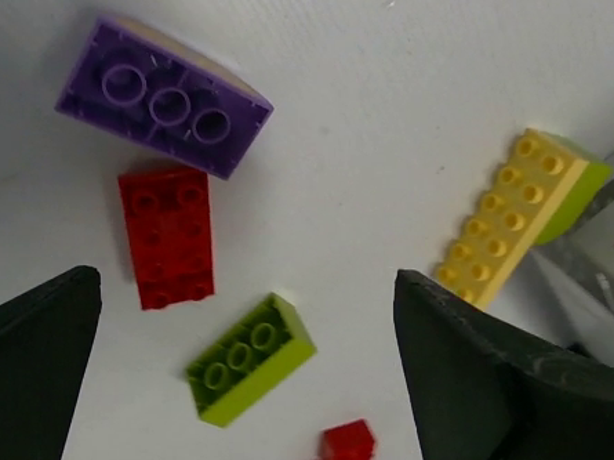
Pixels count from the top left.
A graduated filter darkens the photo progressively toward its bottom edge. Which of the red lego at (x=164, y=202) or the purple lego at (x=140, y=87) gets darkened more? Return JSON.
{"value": "the red lego"}
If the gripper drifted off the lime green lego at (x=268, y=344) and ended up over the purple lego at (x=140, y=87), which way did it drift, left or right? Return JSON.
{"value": "left"}
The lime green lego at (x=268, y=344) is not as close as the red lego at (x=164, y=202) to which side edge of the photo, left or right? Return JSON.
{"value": "left"}
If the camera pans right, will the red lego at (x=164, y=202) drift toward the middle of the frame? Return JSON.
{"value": "no"}
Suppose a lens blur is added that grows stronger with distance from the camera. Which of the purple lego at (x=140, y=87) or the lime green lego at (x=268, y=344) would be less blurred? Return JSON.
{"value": "the purple lego"}
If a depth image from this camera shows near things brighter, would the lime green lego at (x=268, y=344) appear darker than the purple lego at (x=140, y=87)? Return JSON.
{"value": "yes"}
